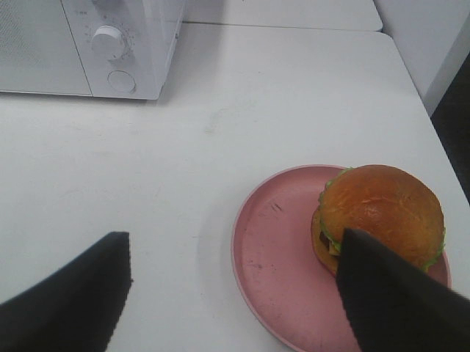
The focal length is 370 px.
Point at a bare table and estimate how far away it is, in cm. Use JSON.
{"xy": [147, 184], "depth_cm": 43.9}
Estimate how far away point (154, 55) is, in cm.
47.5
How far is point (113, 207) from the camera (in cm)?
41.6
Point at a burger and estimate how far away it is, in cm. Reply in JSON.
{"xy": [381, 207], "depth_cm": 28.5}
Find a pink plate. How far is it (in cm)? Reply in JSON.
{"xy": [275, 257], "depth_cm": 36.9}
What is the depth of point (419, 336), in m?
0.075
